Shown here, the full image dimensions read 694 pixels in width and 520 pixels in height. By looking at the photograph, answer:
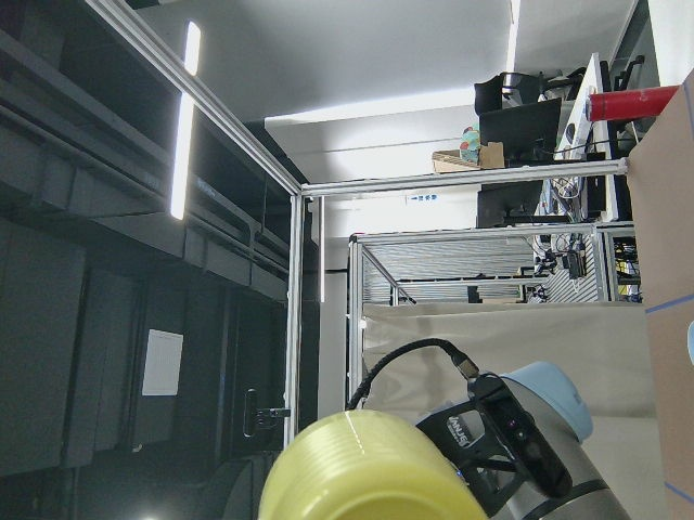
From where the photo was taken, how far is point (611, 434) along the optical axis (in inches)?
65.89

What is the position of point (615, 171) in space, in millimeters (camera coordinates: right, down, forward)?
(697, -226, 1306)

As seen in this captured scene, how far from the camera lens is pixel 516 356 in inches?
71.09

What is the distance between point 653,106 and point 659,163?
15.0 cm

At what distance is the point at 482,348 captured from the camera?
6.032 ft

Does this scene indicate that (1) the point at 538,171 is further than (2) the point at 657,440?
No

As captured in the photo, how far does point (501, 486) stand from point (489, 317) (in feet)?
5.151

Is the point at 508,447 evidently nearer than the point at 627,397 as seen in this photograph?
Yes

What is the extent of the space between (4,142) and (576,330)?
270.6cm

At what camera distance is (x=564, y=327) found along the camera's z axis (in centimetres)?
177.9

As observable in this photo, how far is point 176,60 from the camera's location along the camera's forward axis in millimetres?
872

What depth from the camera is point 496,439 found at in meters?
0.343

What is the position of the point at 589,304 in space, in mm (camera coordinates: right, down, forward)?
(855, 166, 1778)

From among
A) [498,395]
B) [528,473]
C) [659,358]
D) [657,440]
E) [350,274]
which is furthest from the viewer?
[350,274]

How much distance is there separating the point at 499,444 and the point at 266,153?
1.050 metres

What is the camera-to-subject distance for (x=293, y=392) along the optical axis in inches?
54.39

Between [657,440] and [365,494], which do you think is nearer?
[365,494]

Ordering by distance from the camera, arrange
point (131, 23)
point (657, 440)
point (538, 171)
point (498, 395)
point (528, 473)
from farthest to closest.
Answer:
point (657, 440)
point (538, 171)
point (131, 23)
point (498, 395)
point (528, 473)

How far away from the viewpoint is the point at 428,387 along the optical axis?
6.291ft

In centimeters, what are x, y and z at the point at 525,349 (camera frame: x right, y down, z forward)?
(63.6, 32.7, 180.1)

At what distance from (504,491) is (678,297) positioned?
0.917 metres

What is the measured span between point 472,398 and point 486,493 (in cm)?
6.1

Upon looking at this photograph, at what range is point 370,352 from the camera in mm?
1940
